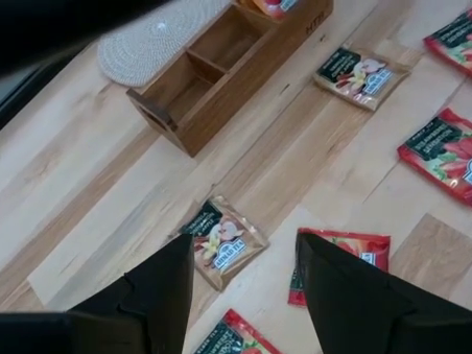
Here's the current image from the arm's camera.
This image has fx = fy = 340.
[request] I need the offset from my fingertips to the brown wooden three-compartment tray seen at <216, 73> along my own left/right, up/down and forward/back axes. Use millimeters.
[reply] 12 millimeters left, 50 millimeters up, 289 millimeters forward.
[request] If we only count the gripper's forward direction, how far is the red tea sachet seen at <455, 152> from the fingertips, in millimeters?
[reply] 184 millimeters.
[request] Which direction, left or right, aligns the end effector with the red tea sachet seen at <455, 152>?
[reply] Right.
